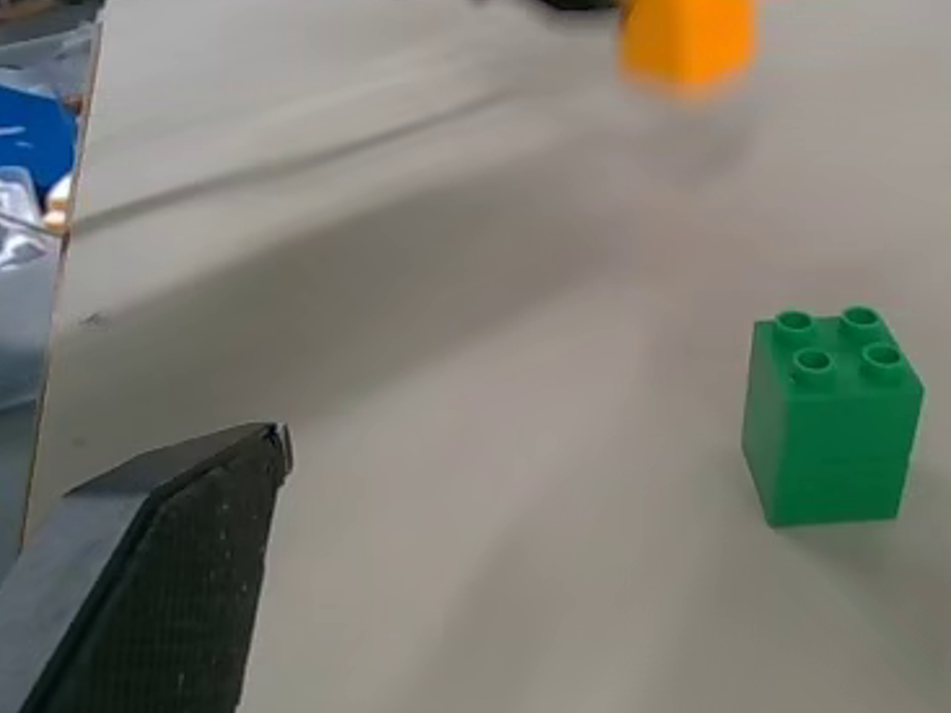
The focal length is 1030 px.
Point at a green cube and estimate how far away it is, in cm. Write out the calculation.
Pixel: (835, 392)
Endpoints: (833, 317), (833, 522)
Size in pixels = 522 − 317 = 205 px
Physical size ≈ 4.8 cm
Depth = focal length × physical size / size in pixels = 1030 × 4.8 / 205 = 24.1 cm
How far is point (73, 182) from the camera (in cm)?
39.9
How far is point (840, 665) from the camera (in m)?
0.21
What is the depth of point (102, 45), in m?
0.54
